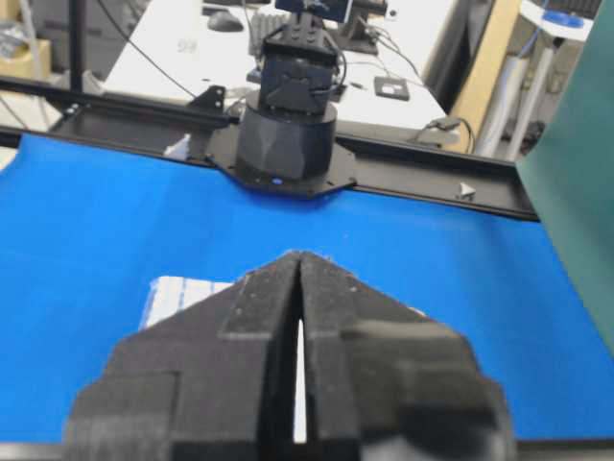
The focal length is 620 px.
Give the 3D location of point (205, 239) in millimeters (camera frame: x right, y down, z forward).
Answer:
(-103, 0, 663)

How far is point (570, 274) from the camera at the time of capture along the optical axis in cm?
70.1

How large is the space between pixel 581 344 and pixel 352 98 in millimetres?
704

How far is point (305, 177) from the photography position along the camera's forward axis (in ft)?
2.591

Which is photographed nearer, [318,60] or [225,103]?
[318,60]

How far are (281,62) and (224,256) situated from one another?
0.764 feet

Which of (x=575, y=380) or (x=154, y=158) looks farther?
(x=154, y=158)

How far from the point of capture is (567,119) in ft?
2.445

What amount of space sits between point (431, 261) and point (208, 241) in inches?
9.85

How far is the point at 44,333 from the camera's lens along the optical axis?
0.509 m

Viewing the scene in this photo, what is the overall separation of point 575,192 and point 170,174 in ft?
1.572

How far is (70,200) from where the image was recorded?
68.4 cm

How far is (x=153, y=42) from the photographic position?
1.240 meters

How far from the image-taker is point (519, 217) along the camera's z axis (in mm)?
836

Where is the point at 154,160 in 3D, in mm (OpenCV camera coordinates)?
(-189, -100, 795)

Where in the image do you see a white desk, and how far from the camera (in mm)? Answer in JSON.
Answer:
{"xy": [192, 48], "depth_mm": 1247}

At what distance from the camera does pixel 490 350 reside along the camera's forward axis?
59.1 centimetres
